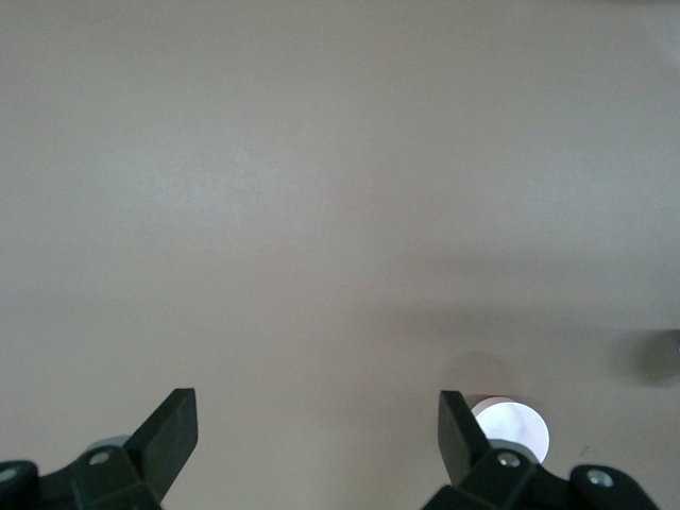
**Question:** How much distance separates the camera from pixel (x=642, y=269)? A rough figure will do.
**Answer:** Around 0.60 meters

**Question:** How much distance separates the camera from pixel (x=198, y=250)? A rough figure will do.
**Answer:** Around 0.61 meters

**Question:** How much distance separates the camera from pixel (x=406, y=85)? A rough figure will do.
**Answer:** Around 0.58 meters

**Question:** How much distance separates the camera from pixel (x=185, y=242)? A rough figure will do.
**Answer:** Around 0.61 meters

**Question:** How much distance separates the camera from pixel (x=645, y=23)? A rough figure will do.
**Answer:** Around 0.57 meters

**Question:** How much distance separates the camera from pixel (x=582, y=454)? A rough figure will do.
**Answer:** Around 0.63 meters

